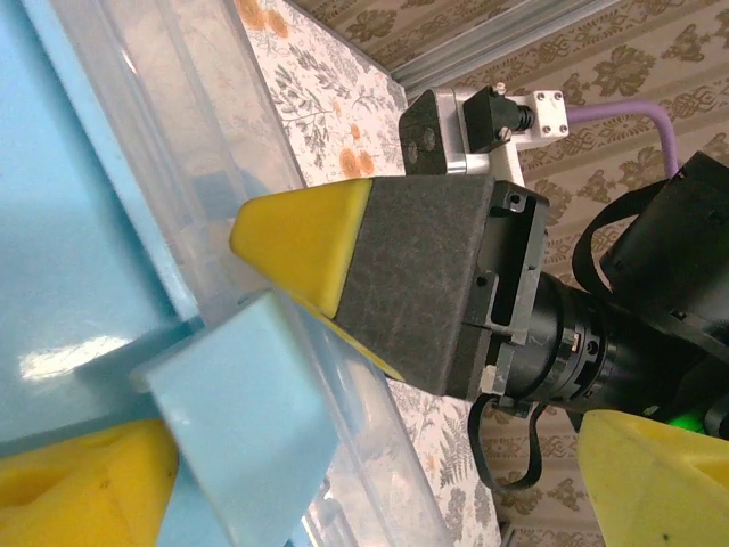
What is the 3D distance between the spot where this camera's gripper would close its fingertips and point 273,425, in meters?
0.024

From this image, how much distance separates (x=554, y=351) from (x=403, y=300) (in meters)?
0.099

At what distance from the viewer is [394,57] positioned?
0.683 meters

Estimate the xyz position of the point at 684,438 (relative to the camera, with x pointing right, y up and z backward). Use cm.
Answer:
(5.5, -2.8, -7.6)

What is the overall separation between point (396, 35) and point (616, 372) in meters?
0.587

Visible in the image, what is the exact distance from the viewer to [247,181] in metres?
0.138

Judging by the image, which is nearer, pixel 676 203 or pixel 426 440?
pixel 676 203

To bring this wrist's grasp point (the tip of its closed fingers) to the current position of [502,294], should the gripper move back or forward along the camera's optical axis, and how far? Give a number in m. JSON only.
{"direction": "forward", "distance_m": 0.035}

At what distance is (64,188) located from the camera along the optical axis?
0.306 feet

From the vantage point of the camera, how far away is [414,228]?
11.1 cm

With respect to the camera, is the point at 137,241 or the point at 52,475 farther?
the point at 137,241

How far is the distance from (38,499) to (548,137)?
7.57 inches

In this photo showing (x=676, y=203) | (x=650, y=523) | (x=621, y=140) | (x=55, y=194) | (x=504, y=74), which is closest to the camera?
(x=650, y=523)

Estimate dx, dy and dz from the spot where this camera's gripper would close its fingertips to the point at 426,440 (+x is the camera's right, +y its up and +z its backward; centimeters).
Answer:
(6.6, -16.0, -42.4)

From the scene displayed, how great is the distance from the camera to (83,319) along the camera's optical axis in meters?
0.092

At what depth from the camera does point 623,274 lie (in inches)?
7.15

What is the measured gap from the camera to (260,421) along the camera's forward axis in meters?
0.098

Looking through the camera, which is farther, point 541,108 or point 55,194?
point 541,108

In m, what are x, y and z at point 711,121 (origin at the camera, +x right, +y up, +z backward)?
(0.422, 0.188, -0.540)

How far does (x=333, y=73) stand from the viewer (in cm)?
52.0

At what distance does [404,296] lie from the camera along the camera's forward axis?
109 millimetres

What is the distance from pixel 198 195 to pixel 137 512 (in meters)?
0.074

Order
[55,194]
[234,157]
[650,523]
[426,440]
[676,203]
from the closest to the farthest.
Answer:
1. [650,523]
2. [55,194]
3. [234,157]
4. [676,203]
5. [426,440]

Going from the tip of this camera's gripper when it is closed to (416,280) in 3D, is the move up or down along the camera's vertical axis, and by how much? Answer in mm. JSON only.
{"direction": "up", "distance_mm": 33}

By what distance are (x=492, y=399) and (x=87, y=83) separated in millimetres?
172

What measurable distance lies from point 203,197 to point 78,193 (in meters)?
0.030

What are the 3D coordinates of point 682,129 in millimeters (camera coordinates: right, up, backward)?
(397, 183, -554)
